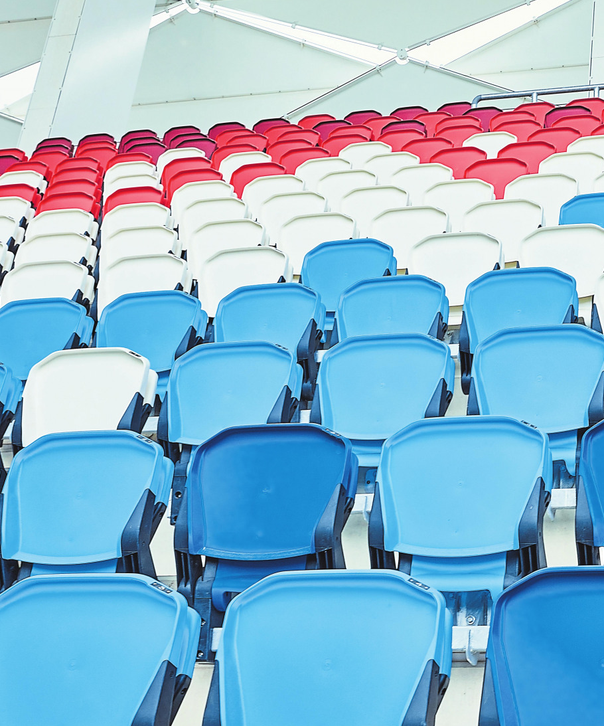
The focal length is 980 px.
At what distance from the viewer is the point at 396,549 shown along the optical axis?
2.97 meters

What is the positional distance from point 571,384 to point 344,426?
2.86 feet

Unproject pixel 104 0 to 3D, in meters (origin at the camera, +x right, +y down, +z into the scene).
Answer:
(-2.52, -4.63, 12.65)

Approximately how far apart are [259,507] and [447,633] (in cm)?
95

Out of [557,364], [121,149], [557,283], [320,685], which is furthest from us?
[121,149]

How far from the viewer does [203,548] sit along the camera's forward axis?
3108 millimetres

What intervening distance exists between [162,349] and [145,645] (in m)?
2.57

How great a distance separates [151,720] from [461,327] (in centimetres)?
260

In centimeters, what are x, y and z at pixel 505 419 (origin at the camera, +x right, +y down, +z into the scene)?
(63, 18, 306)

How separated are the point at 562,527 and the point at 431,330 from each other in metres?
1.36

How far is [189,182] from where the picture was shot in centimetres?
782

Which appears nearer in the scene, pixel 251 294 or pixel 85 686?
pixel 85 686

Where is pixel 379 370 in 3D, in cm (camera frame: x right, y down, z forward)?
(31, 3, 392)

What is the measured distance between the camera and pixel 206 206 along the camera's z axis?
22.8 feet

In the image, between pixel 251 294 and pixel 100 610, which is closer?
pixel 100 610

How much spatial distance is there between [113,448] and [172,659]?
1143mm

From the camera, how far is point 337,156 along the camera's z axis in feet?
28.9

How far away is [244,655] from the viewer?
93.7 inches

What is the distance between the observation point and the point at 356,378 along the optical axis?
393cm

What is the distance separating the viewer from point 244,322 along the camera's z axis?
489 centimetres

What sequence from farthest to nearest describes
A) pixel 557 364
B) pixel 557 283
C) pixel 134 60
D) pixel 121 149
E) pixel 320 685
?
pixel 134 60 > pixel 121 149 > pixel 557 283 > pixel 557 364 > pixel 320 685

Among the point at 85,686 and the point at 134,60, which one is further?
the point at 134,60

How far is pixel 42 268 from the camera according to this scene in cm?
595
